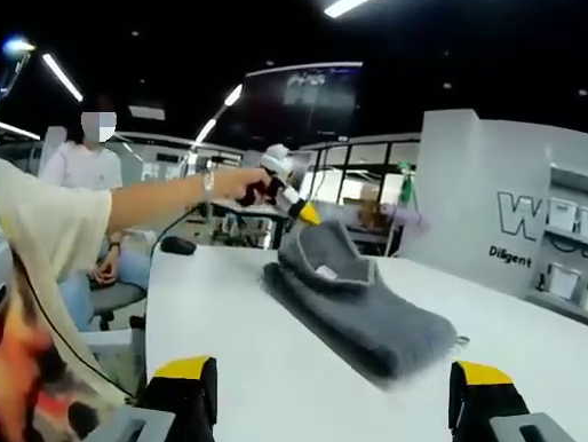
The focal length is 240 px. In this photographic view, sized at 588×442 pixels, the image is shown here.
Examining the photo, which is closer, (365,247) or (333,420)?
(333,420)

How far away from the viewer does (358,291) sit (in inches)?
14.51

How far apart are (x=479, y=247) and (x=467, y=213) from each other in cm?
41.7

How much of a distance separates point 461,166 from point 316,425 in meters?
2.973

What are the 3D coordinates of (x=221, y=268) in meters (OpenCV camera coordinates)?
(-0.159, 0.098, 0.501)

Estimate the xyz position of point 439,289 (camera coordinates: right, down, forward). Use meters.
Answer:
(0.449, 0.203, 0.629)

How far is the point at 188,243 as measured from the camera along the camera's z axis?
1.907ft

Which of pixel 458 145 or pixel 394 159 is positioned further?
pixel 394 159

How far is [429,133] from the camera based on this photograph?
8.638 ft

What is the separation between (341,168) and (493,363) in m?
4.911

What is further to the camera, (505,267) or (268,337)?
(505,267)

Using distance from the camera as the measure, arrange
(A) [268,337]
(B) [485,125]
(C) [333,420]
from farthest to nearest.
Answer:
(B) [485,125], (A) [268,337], (C) [333,420]

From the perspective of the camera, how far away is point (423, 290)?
1.950 ft

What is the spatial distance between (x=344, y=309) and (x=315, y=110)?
2.514ft

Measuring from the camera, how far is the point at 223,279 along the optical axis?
43.6cm

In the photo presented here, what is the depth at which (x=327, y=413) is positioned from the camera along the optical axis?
152mm

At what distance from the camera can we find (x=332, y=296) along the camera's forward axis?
363 mm

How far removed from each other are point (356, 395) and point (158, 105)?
5263 mm

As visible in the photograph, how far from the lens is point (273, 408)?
0.504ft

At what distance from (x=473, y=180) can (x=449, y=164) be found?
35.8 cm

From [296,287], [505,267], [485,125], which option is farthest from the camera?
[485,125]

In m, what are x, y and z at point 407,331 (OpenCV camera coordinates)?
(0.140, 0.136, 0.255)

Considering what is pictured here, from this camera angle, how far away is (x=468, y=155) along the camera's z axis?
220.5 centimetres
